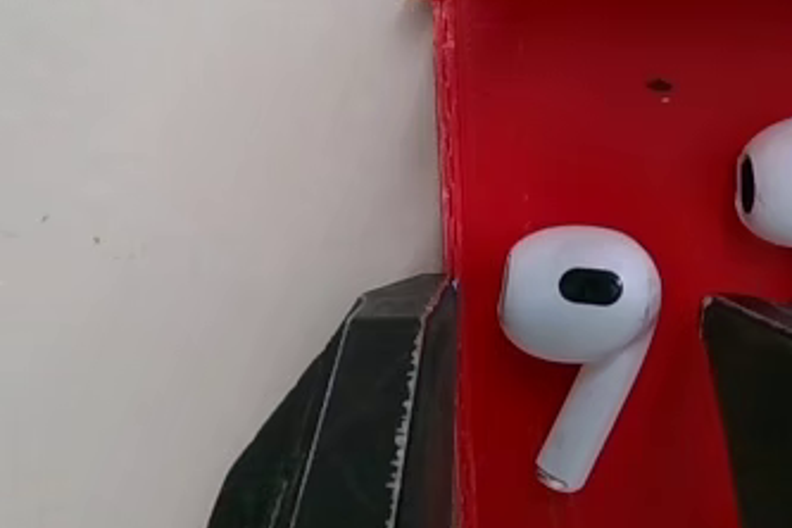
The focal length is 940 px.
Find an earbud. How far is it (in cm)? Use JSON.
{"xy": [579, 284], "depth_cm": 9.8}
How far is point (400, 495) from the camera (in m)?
0.064
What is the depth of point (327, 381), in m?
0.081
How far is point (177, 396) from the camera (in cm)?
10.7
